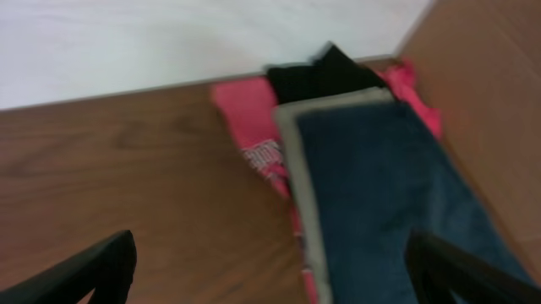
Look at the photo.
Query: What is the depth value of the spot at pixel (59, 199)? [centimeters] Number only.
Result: 35.9
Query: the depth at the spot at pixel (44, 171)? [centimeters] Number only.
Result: 37.3
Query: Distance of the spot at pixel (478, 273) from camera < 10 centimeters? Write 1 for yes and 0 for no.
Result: 1
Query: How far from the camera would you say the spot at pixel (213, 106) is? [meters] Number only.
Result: 0.464
